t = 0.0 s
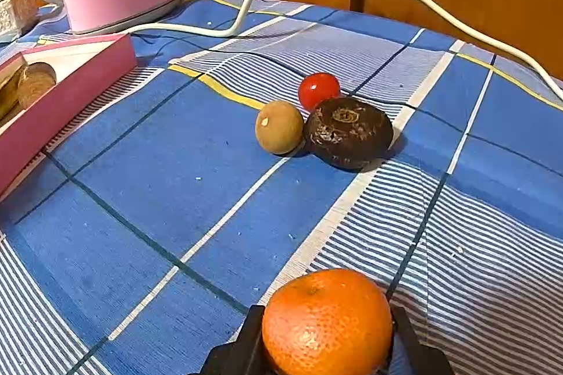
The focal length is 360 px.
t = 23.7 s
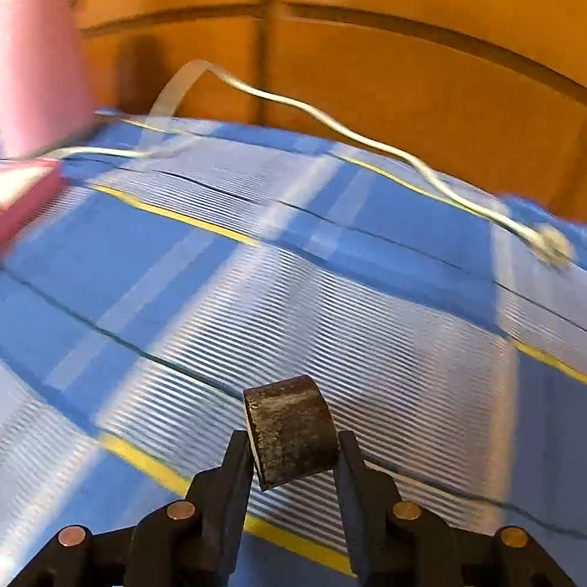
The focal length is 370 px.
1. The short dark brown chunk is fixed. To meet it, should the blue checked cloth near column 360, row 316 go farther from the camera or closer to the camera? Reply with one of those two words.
Closer.
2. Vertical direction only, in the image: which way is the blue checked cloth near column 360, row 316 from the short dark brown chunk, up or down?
Up.
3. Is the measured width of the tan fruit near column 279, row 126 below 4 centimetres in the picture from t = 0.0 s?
Yep.
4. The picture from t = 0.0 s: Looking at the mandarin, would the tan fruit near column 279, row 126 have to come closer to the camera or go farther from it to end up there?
Closer.
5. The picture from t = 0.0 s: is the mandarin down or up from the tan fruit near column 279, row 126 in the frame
Down.
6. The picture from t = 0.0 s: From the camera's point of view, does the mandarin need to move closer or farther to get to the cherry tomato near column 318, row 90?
Farther.
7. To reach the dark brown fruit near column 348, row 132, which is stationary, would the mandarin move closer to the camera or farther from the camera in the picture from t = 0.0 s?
Farther.
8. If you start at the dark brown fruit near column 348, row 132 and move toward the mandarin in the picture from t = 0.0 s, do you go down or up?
Down.
